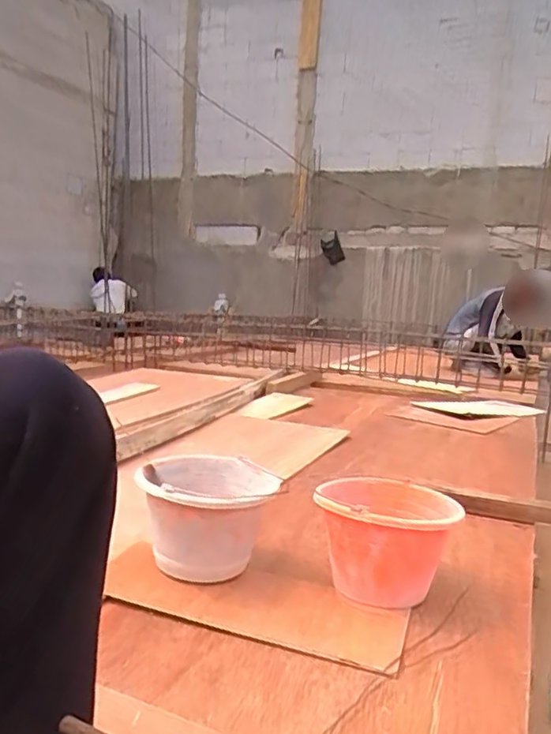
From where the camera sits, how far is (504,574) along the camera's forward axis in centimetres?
113.5

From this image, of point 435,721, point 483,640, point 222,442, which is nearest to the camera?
point 435,721

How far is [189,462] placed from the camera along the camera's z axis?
1.187 meters

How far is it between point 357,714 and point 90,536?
1.554ft

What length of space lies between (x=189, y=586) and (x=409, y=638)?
1.220ft

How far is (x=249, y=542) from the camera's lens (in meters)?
1.008

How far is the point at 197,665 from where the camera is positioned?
0.808 meters

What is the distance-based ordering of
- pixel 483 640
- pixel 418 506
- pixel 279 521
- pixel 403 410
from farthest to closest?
pixel 403 410
pixel 279 521
pixel 418 506
pixel 483 640

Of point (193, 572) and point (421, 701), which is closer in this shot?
point (421, 701)

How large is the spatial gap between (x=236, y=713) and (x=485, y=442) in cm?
174.9

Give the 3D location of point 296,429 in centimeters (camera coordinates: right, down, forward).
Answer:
(8.2, 24.5, 228.3)

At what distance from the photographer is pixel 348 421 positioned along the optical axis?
107.14 inches

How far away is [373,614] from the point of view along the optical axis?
3.150ft

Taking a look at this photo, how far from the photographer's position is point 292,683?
784 mm

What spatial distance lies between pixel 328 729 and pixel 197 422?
1.573 meters

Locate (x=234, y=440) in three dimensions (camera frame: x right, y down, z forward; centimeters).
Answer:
(-14.7, 26.6, 210.7)

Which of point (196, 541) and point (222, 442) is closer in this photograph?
point (196, 541)

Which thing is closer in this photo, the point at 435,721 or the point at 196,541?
the point at 435,721

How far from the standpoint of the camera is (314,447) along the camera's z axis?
208.2cm

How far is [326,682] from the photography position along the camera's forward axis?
2.586ft

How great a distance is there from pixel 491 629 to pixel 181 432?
52.84 inches

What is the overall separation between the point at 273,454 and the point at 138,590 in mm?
1079

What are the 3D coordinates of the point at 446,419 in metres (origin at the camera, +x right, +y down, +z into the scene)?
(0.783, 0.240, 2.677)
